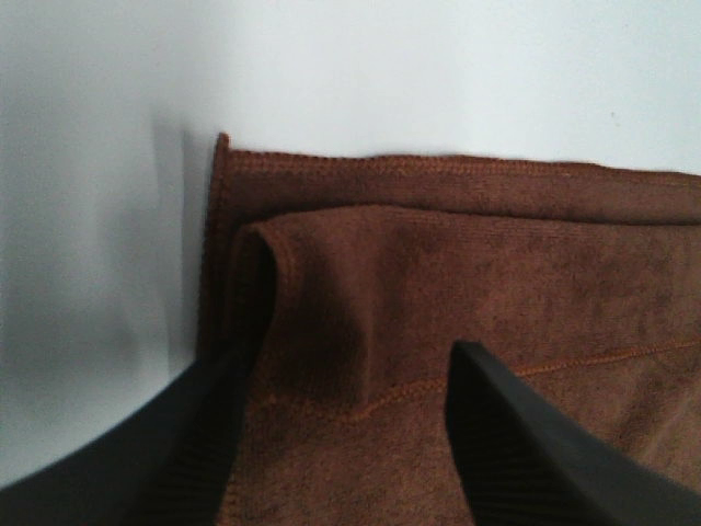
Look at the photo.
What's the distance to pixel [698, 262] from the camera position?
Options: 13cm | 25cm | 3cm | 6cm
25cm
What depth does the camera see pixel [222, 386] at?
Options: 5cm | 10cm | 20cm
10cm
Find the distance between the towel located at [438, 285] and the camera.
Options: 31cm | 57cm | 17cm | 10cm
17cm
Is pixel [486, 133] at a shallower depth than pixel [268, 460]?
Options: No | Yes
No
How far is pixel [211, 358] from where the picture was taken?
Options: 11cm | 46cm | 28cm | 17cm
11cm
